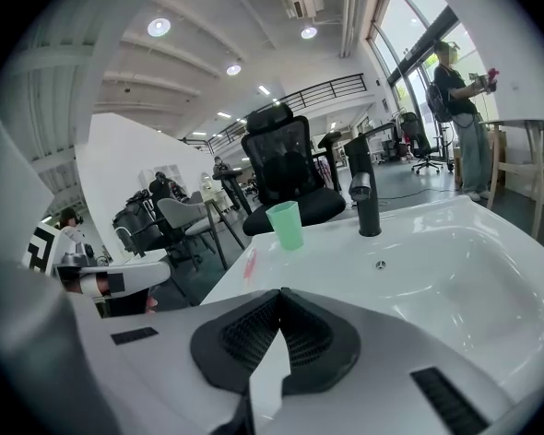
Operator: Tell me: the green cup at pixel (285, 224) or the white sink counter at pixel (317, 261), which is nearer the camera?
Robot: The white sink counter.
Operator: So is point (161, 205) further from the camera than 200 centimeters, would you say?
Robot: Nope.
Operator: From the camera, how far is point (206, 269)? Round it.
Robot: 130 centimeters.
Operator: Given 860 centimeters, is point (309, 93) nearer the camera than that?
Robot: Yep.
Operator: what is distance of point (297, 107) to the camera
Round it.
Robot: 441 centimeters.
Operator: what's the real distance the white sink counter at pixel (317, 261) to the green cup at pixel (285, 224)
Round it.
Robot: 9 centimeters.
